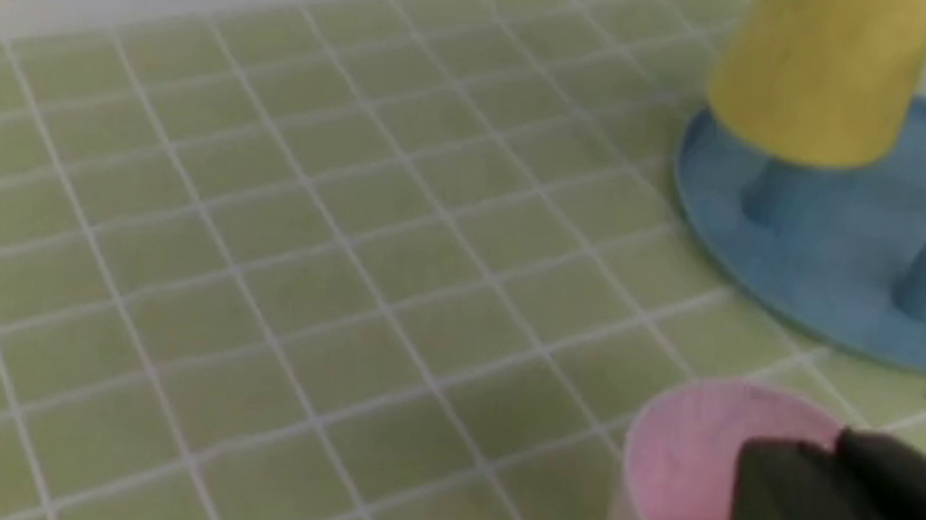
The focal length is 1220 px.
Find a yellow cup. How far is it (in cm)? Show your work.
Location: (813, 81)
Endpoints: (755, 3), (923, 63)
Size in pixels = √((923 − 755)² + (63 − 3)²) = 178 px
Real size ≈ 6.3 cm
Depth = focal length × real size / size in pixels = 1220 × 6.3 / 178 = 43.2 cm
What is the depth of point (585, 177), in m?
0.54
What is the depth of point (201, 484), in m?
0.40
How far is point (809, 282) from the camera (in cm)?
49.9
